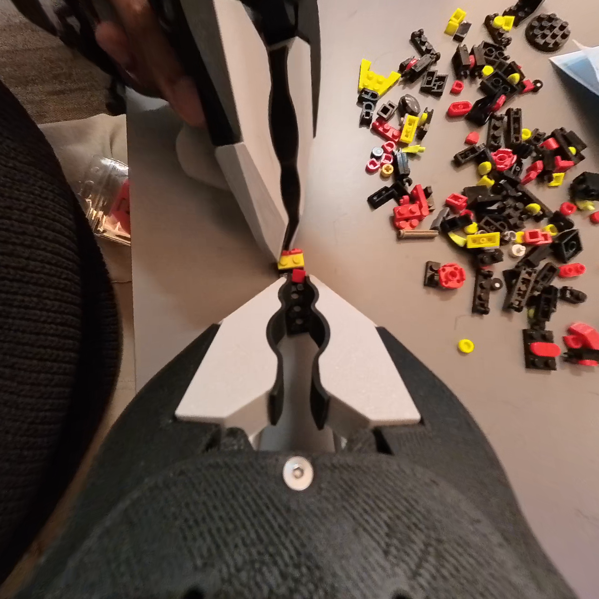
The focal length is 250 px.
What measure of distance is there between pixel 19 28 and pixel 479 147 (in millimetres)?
1786

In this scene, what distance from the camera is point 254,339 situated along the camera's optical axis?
88 millimetres

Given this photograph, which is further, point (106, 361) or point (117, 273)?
point (117, 273)

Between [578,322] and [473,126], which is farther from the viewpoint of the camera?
[473,126]

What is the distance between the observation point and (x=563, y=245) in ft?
0.535

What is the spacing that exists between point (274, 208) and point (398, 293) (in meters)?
0.094

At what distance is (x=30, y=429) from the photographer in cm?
12.6

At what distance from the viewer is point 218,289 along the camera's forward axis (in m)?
0.159

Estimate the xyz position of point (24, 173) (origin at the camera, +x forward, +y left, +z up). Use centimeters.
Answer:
(13.1, 14.3, 6.6)

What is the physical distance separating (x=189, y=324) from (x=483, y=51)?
28.8 centimetres

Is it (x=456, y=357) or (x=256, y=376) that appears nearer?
(x=256, y=376)

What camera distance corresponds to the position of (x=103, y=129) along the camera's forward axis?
24.1 cm

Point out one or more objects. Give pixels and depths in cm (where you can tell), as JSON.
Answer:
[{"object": "small red brick", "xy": [298, 276]}, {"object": "black studded plate", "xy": [296, 311], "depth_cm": 15.5}]

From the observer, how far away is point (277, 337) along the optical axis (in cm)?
10.5

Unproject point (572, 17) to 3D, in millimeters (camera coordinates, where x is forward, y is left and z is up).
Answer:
(203, -220, 228)

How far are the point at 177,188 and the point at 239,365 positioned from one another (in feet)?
0.482

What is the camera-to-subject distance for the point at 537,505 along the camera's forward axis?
0.140 meters

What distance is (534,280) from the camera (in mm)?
158
